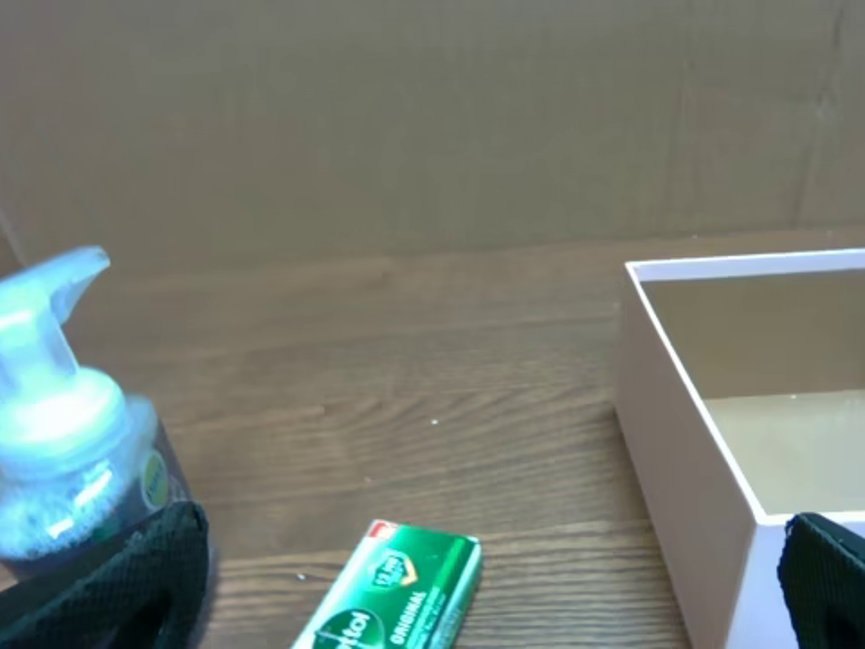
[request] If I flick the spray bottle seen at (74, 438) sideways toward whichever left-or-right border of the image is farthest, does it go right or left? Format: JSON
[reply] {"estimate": "right"}
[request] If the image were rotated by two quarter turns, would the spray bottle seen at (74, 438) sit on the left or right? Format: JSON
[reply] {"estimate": "right"}
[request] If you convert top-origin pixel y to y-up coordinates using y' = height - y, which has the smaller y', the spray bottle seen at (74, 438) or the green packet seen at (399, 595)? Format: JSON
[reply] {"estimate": "the green packet"}
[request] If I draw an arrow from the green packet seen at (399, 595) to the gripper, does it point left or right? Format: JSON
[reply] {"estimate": "right"}
